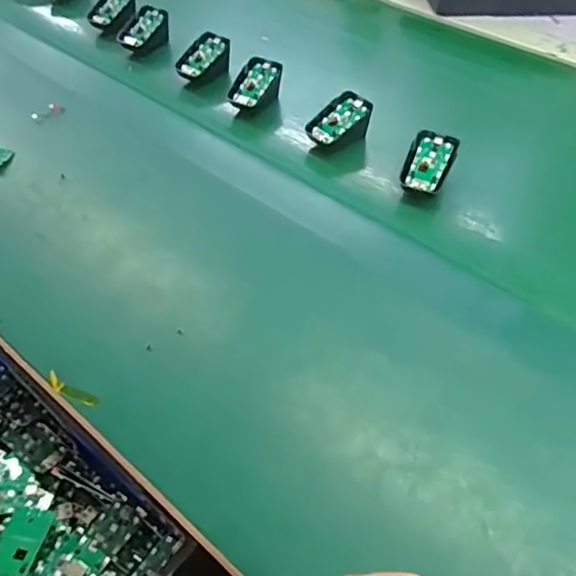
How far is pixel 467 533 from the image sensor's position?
14.04 inches

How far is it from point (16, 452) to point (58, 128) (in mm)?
353

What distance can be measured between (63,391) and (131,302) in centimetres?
8.9

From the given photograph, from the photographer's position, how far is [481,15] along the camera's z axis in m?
0.806

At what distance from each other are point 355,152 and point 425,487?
366mm

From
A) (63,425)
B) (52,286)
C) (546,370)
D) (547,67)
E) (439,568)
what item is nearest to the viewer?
(439,568)

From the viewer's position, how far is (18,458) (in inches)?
19.37

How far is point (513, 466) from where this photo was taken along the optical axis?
1.240ft

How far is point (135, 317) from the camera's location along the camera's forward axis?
46.1 cm

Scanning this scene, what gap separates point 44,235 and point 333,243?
26.4 centimetres

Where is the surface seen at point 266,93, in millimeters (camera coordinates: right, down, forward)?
(-25, -223, 654)

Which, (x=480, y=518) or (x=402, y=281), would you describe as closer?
(x=480, y=518)

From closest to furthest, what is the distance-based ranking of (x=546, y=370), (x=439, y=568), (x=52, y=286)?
(x=439, y=568) → (x=546, y=370) → (x=52, y=286)

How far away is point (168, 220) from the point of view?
53.1cm

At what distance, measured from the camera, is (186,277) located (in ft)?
1.597

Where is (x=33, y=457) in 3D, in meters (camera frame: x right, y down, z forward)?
(-0.220, 0.147, 0.495)

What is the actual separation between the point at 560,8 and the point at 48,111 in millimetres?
702

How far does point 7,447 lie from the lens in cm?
49.9

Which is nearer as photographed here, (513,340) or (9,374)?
(513,340)

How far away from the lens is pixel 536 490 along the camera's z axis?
0.367 meters

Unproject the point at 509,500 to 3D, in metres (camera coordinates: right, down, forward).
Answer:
(0.141, 0.135, 0.363)

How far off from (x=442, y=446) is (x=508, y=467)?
4.3 centimetres

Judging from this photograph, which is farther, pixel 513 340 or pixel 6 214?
pixel 6 214
